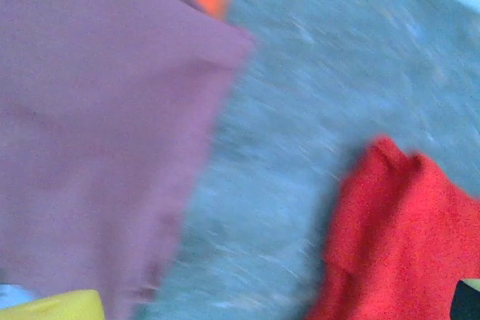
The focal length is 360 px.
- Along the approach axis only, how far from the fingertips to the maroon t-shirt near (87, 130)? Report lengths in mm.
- 103 millimeters
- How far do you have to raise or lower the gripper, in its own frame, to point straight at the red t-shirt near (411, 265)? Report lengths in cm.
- 9.6 centimeters down
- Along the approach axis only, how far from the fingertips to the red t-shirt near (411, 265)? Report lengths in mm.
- 122 millimeters
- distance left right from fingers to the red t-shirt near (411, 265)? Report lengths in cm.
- 9.4 centimeters right
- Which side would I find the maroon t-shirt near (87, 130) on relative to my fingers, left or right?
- left
